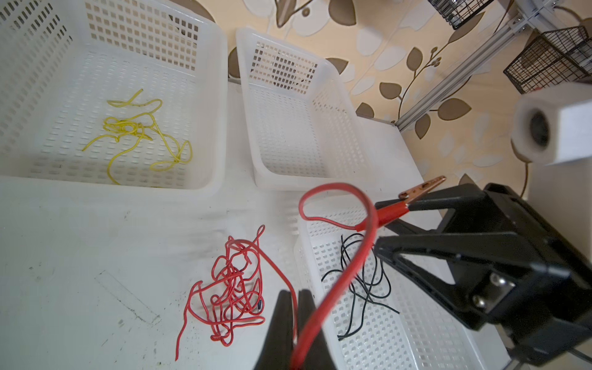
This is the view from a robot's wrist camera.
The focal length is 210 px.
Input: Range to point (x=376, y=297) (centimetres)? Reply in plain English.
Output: Along the camera's viewing axis, point (x=376, y=297) is 38.6 centimetres out.
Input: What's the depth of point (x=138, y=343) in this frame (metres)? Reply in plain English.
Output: From the lens, point (x=138, y=343) is about 0.237 metres away.
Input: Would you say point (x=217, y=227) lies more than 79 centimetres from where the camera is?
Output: No.
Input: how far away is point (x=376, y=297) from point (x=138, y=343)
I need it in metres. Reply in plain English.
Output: The distance separating point (x=138, y=343) and point (x=376, y=297) is roughly 0.365 metres.
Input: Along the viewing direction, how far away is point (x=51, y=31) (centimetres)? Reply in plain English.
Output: Point (x=51, y=31) has a depth from the camera of 30.4 centimetres.
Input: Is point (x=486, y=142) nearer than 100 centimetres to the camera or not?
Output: Yes.
